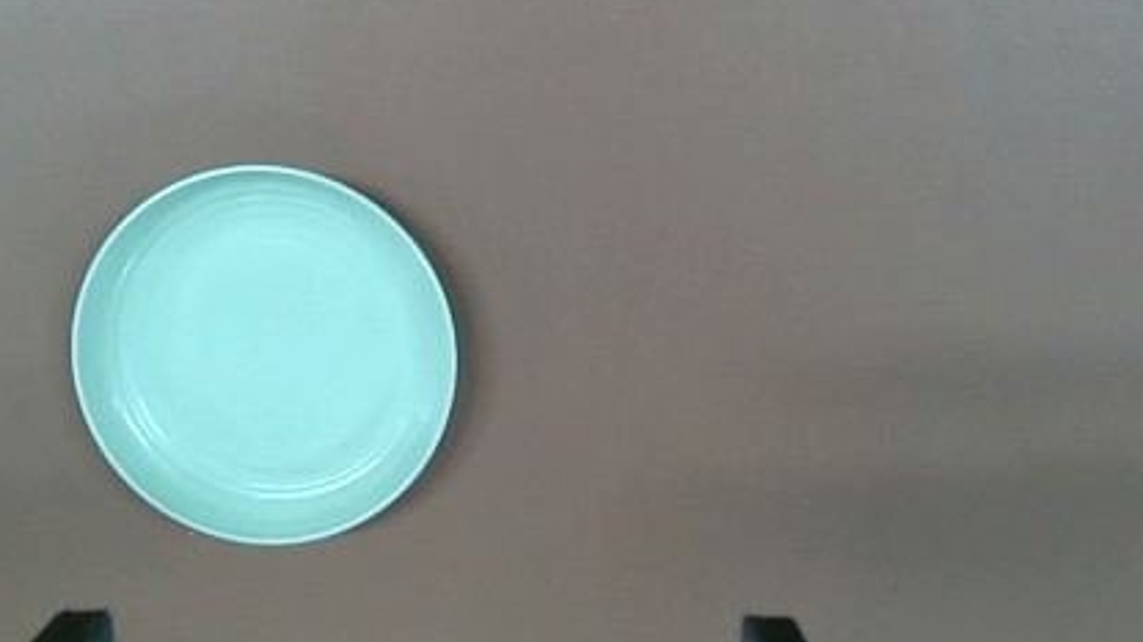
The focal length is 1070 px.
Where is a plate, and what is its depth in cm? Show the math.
Position in the image: (265, 345)
Edges: (72, 355), (455, 355)
Apparent span = 455 - 72 = 383 px
Actual span ~ 19.8 cm
Distance = focal length * actual span / apparent span = 1070 * 19.8 / 383 = 55.3 cm
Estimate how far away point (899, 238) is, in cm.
55.5
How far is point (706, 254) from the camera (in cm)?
55.8
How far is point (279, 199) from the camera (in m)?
0.55
